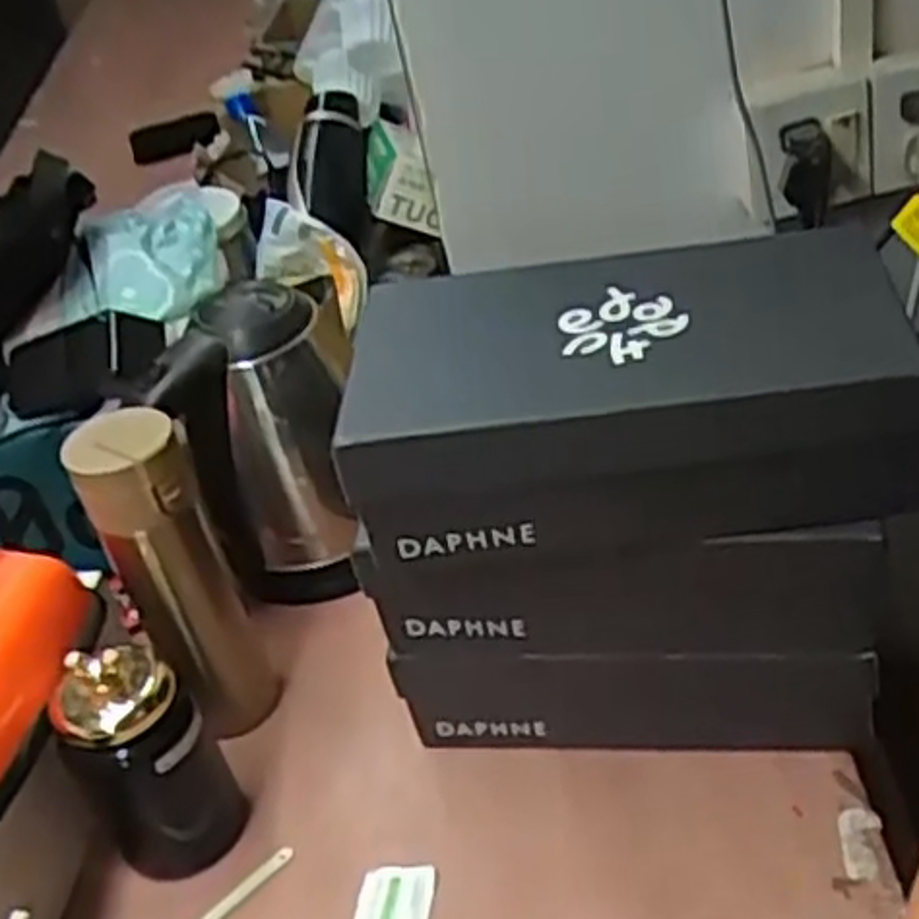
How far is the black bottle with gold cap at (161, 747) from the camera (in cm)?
70.8
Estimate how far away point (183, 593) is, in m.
0.73
